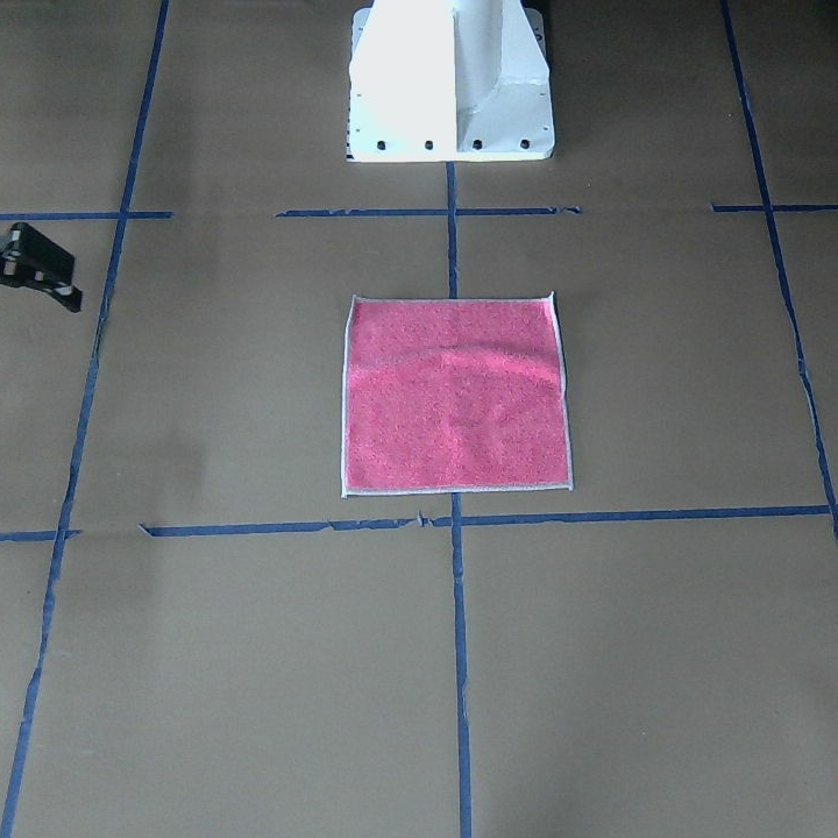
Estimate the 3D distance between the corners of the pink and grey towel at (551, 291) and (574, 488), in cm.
24.3
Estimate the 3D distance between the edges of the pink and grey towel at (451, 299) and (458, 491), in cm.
23.1
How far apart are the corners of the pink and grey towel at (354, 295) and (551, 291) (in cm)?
22.9
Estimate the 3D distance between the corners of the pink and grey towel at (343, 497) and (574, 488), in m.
0.24
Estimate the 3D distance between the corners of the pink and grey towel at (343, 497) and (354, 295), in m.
0.24
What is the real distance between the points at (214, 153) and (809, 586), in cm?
87.2
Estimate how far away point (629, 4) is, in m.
1.16
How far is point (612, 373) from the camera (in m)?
0.92
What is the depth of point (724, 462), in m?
0.88
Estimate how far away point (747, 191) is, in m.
1.03
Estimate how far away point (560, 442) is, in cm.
87.5
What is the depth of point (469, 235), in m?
0.98
